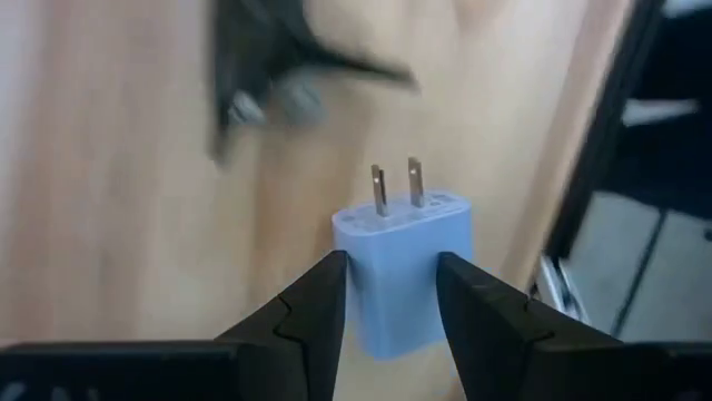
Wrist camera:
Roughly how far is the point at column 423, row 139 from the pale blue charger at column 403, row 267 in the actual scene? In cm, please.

3.4 cm

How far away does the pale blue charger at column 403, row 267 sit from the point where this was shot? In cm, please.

9.6 cm

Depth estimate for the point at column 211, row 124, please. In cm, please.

8.0 cm

